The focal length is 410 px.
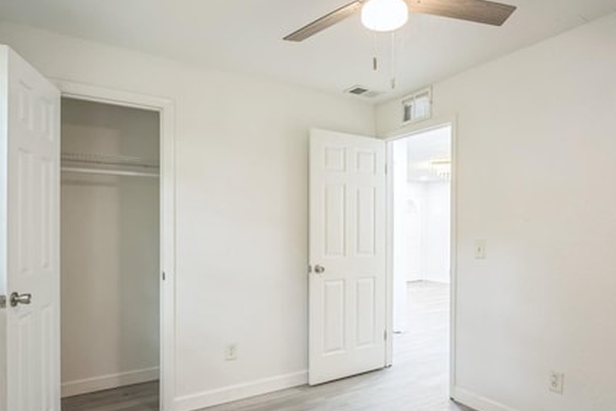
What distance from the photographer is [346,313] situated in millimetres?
3478

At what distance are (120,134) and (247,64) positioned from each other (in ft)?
4.11

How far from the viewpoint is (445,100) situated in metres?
3.16

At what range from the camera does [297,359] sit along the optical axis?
3.39 m

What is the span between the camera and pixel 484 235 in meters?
2.82

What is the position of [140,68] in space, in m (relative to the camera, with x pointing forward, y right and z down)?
(2.90, -1.11, -0.91)

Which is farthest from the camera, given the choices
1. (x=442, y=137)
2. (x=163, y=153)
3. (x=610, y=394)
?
(x=442, y=137)

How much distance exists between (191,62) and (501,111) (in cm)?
219

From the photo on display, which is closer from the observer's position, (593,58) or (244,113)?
(593,58)

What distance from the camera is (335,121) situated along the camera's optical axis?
3676 millimetres

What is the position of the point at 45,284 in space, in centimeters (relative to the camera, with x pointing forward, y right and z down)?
(230, -140, 43)

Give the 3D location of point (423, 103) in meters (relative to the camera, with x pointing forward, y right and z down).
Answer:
(3.36, 0.95, -0.83)

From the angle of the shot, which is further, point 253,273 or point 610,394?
point 253,273

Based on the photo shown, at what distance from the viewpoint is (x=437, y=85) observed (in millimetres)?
3223

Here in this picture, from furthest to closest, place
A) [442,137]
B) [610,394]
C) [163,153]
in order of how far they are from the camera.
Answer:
[442,137] > [163,153] > [610,394]

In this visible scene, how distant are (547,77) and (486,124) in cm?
48

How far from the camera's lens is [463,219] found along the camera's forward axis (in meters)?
2.97

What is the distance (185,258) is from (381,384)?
1866 mm

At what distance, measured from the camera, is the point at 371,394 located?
3096mm

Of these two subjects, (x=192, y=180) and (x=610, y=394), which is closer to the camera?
(x=610, y=394)

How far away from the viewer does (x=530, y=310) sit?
250 cm

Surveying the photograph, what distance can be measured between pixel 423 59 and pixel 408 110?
72 centimetres

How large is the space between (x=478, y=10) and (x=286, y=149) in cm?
198
